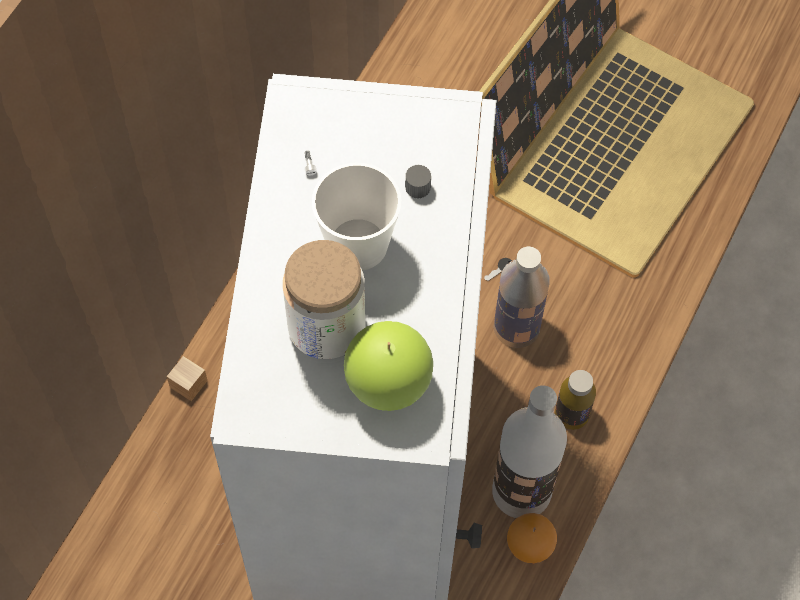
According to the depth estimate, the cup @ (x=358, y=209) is 1.49m from the camera.
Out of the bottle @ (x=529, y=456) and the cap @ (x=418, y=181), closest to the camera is the cap.
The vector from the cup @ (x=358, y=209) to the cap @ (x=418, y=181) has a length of 0.06m.
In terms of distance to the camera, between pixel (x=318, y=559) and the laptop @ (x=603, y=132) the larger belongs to the laptop @ (x=603, y=132).
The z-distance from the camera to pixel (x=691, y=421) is 2.95m.
